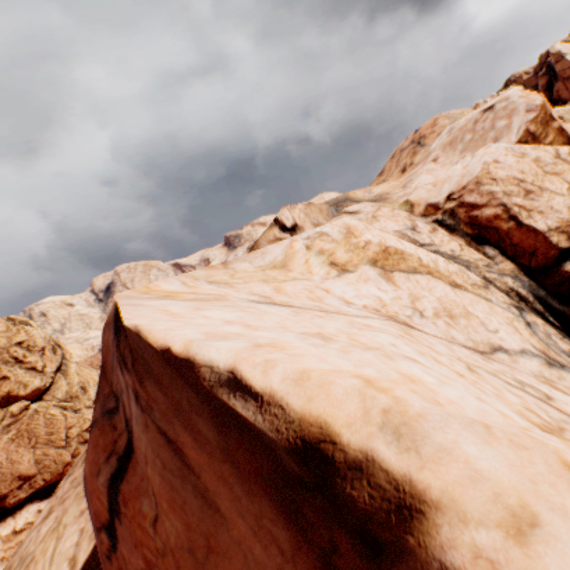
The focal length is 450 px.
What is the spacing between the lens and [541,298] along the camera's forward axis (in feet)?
44.2

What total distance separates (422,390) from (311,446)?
118 cm

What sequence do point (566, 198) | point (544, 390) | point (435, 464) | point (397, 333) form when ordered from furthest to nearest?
1. point (566, 198)
2. point (544, 390)
3. point (397, 333)
4. point (435, 464)

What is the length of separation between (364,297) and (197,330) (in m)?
5.39

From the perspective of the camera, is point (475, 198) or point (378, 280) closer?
point (378, 280)

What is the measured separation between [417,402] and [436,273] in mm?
8489

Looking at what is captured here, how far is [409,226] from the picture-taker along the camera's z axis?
14.5m

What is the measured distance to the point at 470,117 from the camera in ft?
69.1

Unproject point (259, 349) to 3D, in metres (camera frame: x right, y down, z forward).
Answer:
(-0.19, 0.52, 3.70)

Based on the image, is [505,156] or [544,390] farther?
[505,156]

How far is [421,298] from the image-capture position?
967 cm

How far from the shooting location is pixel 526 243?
13.6m

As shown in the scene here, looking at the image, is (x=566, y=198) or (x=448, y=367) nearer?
(x=448, y=367)

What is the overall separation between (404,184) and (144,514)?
19.7m

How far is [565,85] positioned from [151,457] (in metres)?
88.7

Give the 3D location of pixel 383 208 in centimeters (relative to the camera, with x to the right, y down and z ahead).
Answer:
(359, -274, 1564)

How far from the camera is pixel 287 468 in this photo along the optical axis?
10.0 feet

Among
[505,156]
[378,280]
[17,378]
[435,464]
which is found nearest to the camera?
[435,464]

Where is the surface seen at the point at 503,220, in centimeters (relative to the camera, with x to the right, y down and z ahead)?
(714, -208, 1382)

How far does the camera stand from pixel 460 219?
47.8 feet

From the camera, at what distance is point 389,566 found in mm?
2549

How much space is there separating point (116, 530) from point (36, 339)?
61.8 meters

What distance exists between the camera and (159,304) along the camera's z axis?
5.25 meters
